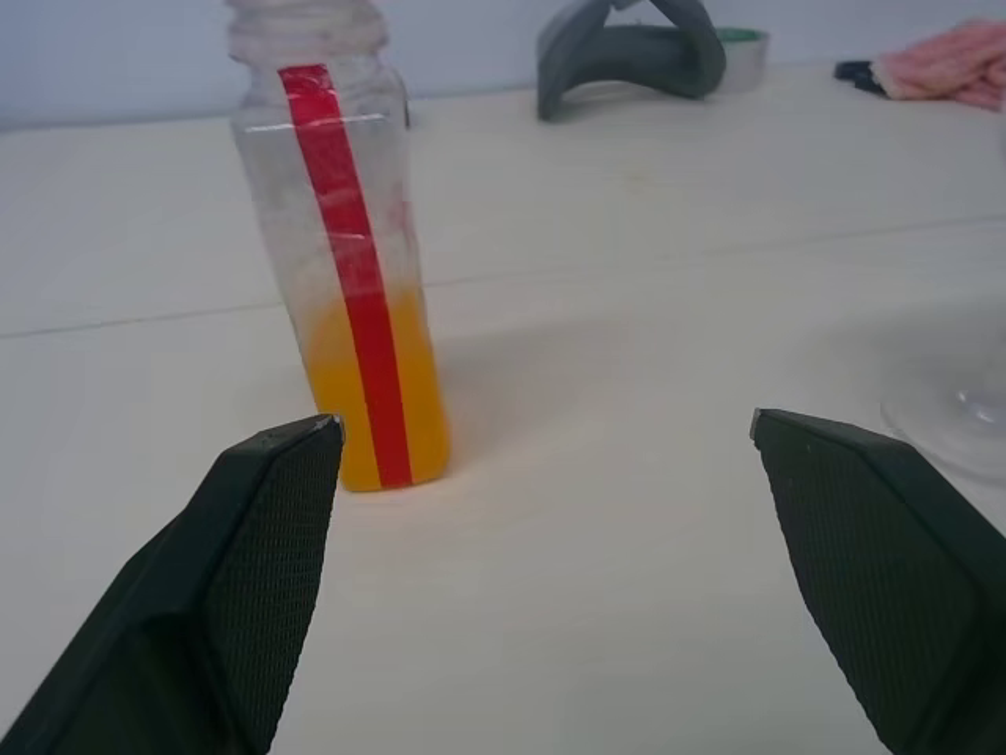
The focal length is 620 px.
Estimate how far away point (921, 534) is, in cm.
6.4
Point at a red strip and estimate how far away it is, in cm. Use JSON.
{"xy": [312, 98], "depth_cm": 14.1}
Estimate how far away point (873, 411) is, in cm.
23.4
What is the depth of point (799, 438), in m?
0.089
